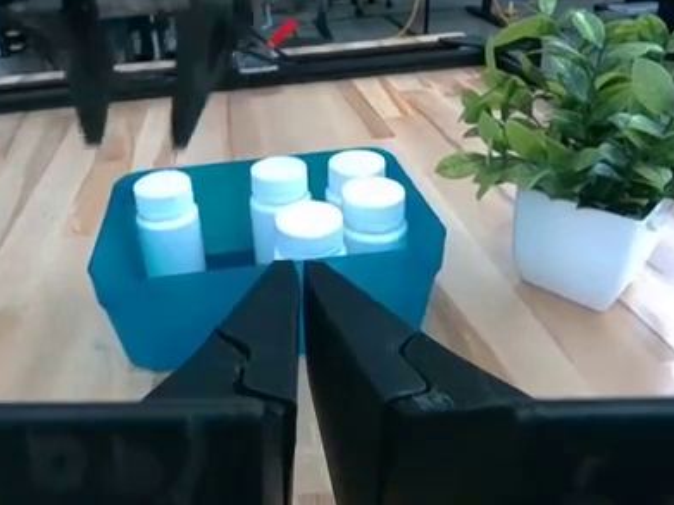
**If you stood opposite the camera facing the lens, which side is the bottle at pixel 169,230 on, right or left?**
right

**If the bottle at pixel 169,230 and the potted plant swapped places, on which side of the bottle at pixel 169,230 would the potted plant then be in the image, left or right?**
left

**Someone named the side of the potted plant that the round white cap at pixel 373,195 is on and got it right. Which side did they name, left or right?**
left

